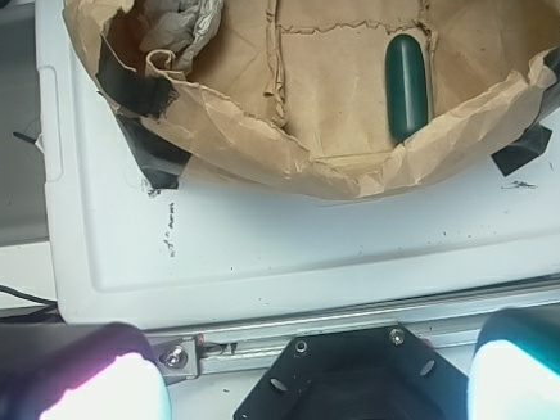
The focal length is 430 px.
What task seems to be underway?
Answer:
Picking items from a container
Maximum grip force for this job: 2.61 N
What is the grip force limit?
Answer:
2.61 N
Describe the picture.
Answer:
A dark green rounded object and some crumpled paper sit in an open brown paper container held with black tape on a white plastic surface, with gripper parts along the bottom edge.
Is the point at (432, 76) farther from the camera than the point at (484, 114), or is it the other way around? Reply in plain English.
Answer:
Of the pair the point at (432, 76) and the point at (484, 114), the one farther out is the point at (432, 76).
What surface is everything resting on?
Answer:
A white plastic surface with a raised rim
